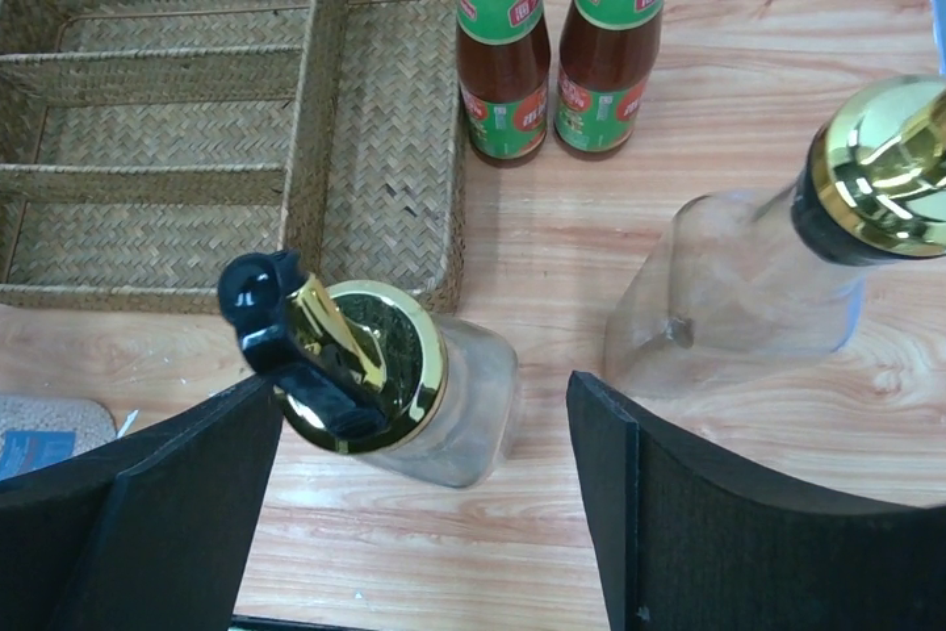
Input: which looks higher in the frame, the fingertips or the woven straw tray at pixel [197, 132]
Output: the woven straw tray at pixel [197, 132]
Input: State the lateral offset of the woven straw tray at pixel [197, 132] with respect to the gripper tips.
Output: 188 millimeters to the left
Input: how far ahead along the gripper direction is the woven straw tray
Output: 308 millimeters
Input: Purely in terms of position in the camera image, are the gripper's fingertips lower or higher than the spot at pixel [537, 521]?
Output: higher
